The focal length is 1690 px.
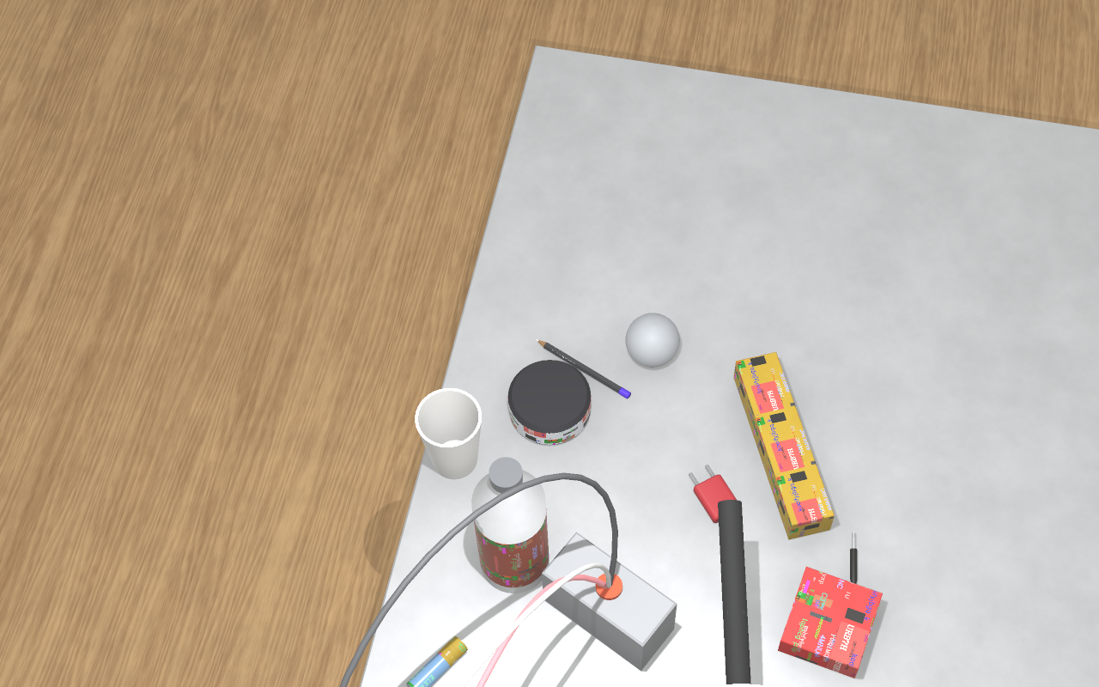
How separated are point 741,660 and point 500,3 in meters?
1.769

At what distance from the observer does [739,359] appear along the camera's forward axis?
1.783m

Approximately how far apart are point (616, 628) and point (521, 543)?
4.68 inches

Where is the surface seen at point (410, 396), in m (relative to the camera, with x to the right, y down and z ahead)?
(-0.214, 0.081, 2.611)

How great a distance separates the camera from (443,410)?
66.62 inches

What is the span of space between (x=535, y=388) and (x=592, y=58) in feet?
1.527

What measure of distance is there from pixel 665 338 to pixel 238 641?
3.222 feet

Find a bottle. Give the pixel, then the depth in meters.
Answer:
(511, 529), 1.532 meters

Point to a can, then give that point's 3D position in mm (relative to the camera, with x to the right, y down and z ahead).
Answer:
(549, 402), at (0, 60, 1723)

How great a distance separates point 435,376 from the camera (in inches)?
103.45

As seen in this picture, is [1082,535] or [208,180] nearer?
[1082,535]

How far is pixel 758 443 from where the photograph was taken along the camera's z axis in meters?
1.719

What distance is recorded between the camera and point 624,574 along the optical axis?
1589 millimetres

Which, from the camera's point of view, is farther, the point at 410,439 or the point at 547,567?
the point at 410,439

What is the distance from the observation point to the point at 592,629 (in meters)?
1.618

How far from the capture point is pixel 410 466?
2551 millimetres

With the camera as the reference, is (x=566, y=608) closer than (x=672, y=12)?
Yes

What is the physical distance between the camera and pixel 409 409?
260.0cm

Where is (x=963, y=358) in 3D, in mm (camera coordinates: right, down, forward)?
(435, 16, 1778)
